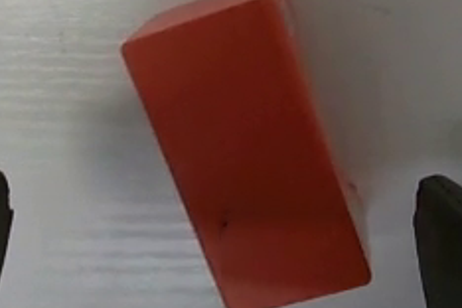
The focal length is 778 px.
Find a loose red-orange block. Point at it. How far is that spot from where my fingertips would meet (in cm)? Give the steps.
Where the fingertips would meet: at (208, 194), depth ≈ 14.9 cm
Loose red-orange block: at (245, 144), depth ≈ 13.9 cm
Ahead = object depth − fingertip depth = 13.9 − 14.9 = -1.0 cm
Right of the fingertips ≈ 0.7 cm
Down from the fingertips ≈ -1.0 cm
Straight-line distance = √(ahead² + right² + down²) = √((-1.0)² + 0.7² + (-1.0)²) = 1.6 cm
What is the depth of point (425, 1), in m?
0.159
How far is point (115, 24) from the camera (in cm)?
16.8
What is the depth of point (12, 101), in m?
0.176
